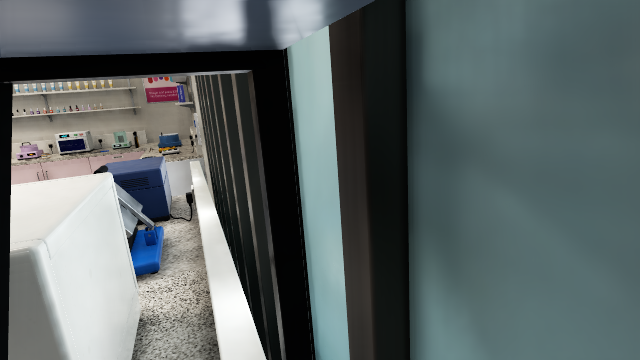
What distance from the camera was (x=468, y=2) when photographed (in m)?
0.144

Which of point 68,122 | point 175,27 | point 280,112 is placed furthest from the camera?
point 68,122

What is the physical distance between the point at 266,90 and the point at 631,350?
7.55 inches

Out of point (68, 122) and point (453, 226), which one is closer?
point (453, 226)

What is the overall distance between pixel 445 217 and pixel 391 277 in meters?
0.059

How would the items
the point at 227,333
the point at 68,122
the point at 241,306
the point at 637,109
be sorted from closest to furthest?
the point at 637,109, the point at 227,333, the point at 241,306, the point at 68,122

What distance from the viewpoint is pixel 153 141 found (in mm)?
4574

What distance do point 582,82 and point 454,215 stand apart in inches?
3.21

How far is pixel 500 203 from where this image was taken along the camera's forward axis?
0.474ft

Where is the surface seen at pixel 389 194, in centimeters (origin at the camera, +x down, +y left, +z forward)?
(0.9, -4.1, 20.2)

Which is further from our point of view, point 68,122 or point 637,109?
point 68,122

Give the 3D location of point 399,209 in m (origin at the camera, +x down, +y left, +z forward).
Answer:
(0.018, -0.048, 0.206)

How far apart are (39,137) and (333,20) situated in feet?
17.176

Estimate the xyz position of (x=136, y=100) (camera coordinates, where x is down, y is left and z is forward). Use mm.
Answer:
(-1022, 2359, 4407)

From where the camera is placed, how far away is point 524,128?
0.129m

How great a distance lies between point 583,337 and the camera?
12.1cm

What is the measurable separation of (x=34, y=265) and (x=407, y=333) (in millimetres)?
359

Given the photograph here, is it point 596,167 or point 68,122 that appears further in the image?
point 68,122

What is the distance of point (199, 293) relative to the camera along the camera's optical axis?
0.864m

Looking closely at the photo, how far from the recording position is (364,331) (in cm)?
23.3

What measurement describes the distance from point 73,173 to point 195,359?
411.3cm

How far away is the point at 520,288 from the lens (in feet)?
0.466

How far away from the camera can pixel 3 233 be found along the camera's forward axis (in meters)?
0.175
